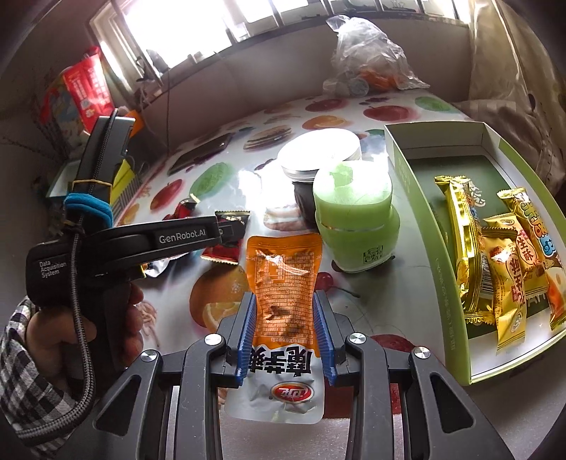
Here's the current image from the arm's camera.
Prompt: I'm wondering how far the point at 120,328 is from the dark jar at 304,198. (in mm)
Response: roughly 169 millimeters

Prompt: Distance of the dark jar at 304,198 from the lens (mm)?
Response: roughly 181 millimeters

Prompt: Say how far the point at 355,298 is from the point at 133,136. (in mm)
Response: roughly 753 millimeters

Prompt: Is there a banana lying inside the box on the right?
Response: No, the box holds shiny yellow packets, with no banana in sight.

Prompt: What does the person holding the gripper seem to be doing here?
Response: Picking up packaged snacks

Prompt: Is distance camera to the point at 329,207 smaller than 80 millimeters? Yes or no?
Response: no

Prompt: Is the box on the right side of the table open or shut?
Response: It is open at the top.

